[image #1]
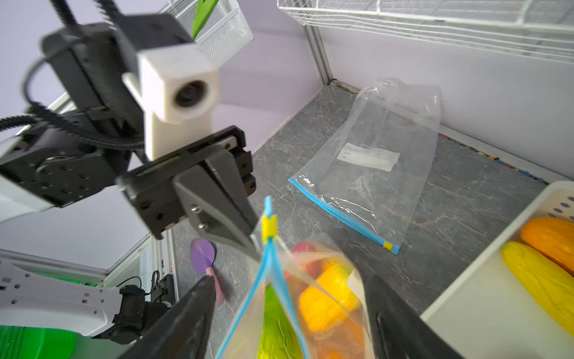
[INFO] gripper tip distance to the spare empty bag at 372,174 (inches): 16
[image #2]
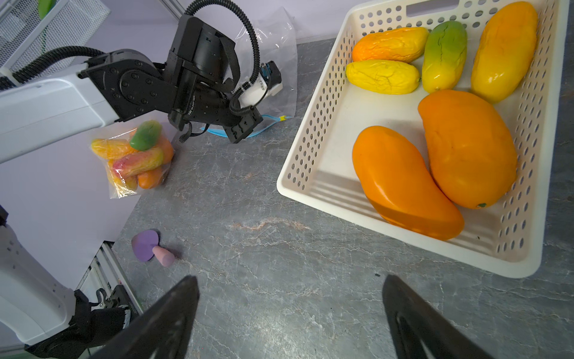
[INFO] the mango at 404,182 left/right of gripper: right
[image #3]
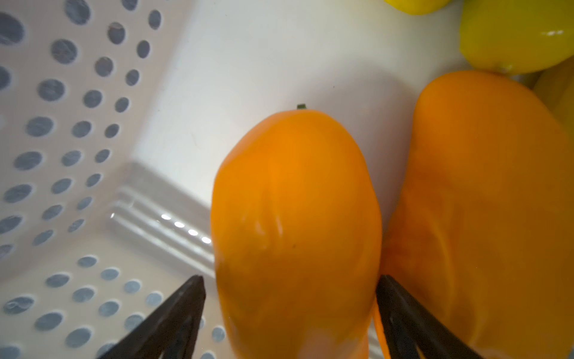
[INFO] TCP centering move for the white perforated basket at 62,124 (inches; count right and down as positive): -4, -3
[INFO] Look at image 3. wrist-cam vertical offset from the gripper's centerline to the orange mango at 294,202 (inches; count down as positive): -2
